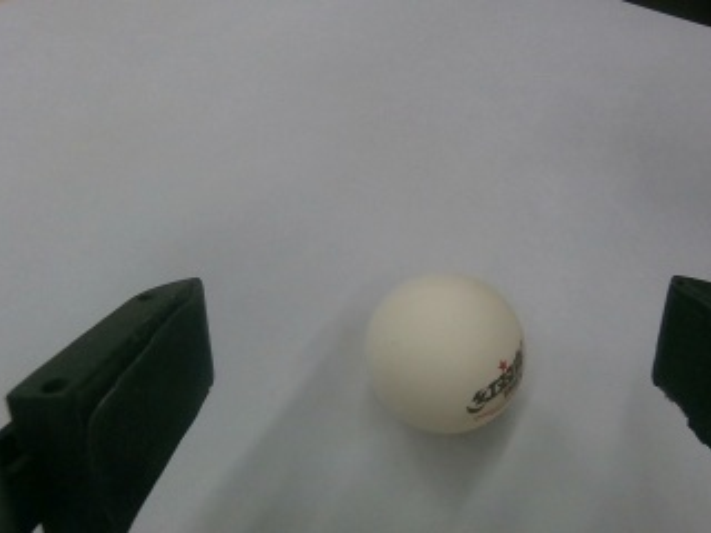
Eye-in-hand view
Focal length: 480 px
The width across the small white plastic ping-pong ball located at (445, 332) works out to 35 millimetres.
The small white plastic ping-pong ball located at (445, 332) has a depth from the camera of 107 millimetres.
